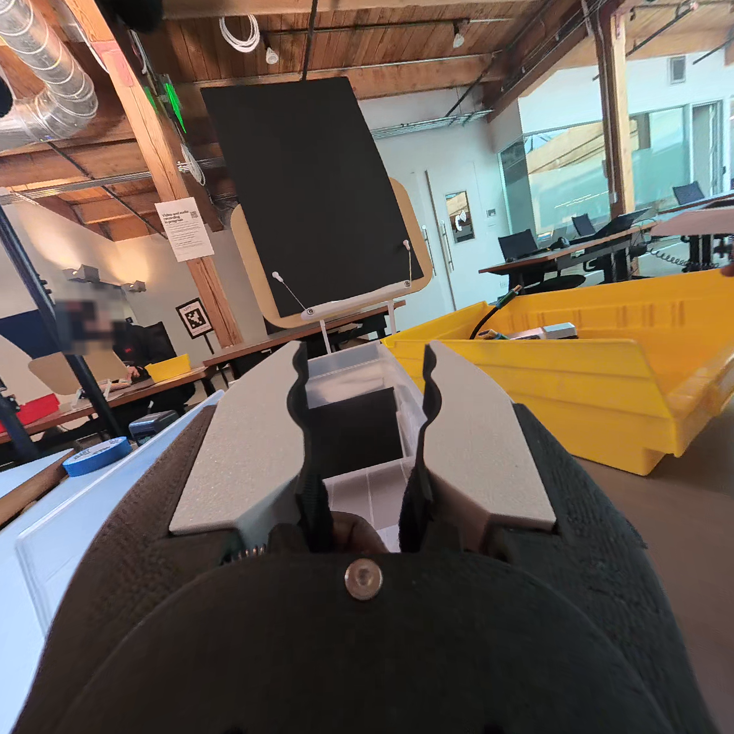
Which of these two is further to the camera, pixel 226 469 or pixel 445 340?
pixel 445 340

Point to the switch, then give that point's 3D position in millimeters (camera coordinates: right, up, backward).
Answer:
(556, 330), at (204, 40, -332)

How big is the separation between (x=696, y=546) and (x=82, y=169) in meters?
5.258

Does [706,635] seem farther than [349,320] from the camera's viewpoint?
No

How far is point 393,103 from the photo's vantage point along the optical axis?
4514mm

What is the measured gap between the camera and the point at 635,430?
0.202 meters

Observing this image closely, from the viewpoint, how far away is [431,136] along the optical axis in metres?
4.844

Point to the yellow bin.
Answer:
(556, 377)

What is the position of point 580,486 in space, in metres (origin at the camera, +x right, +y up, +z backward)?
(0.047, -0.026, -0.068)

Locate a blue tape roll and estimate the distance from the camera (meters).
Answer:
[97, 454], 0.541 meters

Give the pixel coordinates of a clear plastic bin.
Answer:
(349, 369)

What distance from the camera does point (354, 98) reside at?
2.025 feet

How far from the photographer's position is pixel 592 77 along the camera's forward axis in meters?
4.794

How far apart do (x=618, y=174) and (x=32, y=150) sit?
6.535 m

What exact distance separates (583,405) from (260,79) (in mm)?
4869

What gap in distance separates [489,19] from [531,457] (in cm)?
565.9

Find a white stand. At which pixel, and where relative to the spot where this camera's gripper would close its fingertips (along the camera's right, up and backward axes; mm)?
(359, 301), offset (-12, 109, -410)

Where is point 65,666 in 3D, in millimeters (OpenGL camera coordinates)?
(-43, -43, -44)

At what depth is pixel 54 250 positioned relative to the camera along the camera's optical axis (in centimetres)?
395.0

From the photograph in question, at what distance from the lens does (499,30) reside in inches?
152.90

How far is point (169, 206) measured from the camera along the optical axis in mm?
2359

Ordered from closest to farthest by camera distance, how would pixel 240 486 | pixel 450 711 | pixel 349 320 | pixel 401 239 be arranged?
pixel 450 711
pixel 240 486
pixel 401 239
pixel 349 320

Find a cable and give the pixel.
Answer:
[490,312]
